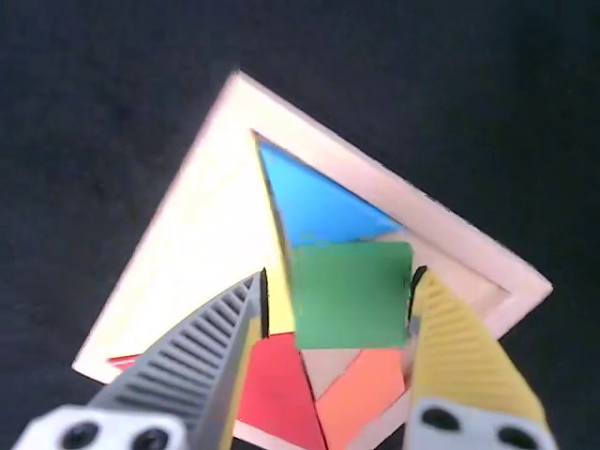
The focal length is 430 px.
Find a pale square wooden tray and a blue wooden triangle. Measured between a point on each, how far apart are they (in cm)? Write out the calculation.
Pale square wooden tray: at (202, 202), depth ≈ 12.9 cm
Blue wooden triangle: at (319, 202), depth ≈ 12.7 cm
Offset in the image plane ≈ 3.5 cm
Depth offset = 12.9 − 12.7 = 0.2 cm
Distance = √(offset in the image plane² + depth offset²) = √(3.5² + 0.2²) = 3.5 cm
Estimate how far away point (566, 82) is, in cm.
11.3
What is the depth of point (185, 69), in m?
0.12
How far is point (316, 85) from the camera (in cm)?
11.8
